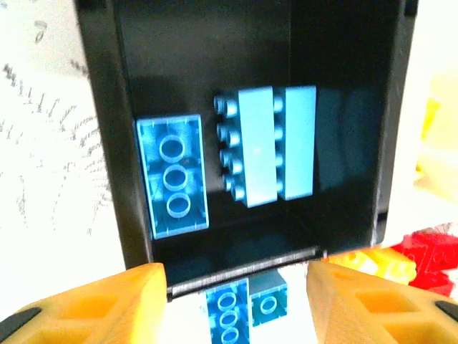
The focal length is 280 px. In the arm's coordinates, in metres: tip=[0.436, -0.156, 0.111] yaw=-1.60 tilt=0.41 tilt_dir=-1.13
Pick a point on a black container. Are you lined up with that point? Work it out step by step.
Black container: at (161, 56)
Spot straight below the gripper: (190, 203)
Offset right in the picture ≈ -0.008 m
Offset up in the picture ≈ 0.079 m
Picture right, in the arm's axes = (cos(yaw), sin(yaw)) = (cos(-1.60), sin(-1.60)) = (-0.029, -1.000)
Picture up, in the arm's axes = (-sin(yaw), cos(yaw)) = (1.000, -0.029)
Move = offset right × picture right + offset up × picture up = -0.008 × (-0.029, -1.000) + 0.079 × (1.000, -0.029) = (0.079, 0.006) m
Target = tip + move = (0.436, -0.156) + (0.079, 0.006) = (0.515, -0.150) m
Length of the move = √(0.079² + 0.006²) = 0.079 m
Lined up (within 0.02 m)? 0.079 ≥ 0.02, so no
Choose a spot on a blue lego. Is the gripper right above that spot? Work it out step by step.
Blue lego: at (169, 140)
Spot straight below the gripper: (190, 203)
Offset right in the picture ≈ -0.010 m
Offset up in the picture ≈ 0.037 m
Picture right, in the arm's axes = (cos(yaw), sin(yaw)) = (cos(-1.60), sin(-1.60)) = (-0.029, -1.000)
Picture up, in the arm's axes = (-sin(yaw), cos(yaw)) = (1.000, -0.029)
Move = offset right × picture right + offset up × picture up = -0.010 × (-0.029, -1.000) + 0.037 × (1.000, -0.029) = (0.037, 0.009) m
Target = tip + move = (0.436, -0.156) + (0.037, 0.009) = (0.473, -0.147) m
Length of the move = √(0.037² + 0.009²) = 0.038 m
Lined up (within 0.02 m)? 0.038 ≥ 0.02, so no
